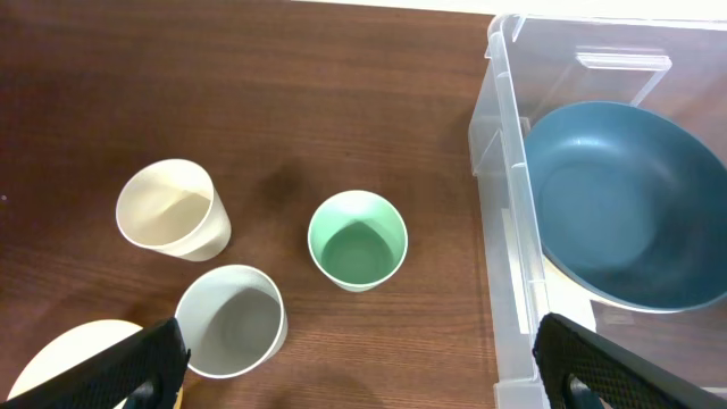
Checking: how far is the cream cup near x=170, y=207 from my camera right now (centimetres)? 33.3 centimetres
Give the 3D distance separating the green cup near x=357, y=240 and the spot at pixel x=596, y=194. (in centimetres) 24.4 centimetres
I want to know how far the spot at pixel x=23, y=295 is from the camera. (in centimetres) 34.3 centimetres
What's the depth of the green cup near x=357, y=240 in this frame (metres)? 0.358 metres
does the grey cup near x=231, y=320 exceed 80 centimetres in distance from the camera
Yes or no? no
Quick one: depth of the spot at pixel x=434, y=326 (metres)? 0.340 metres
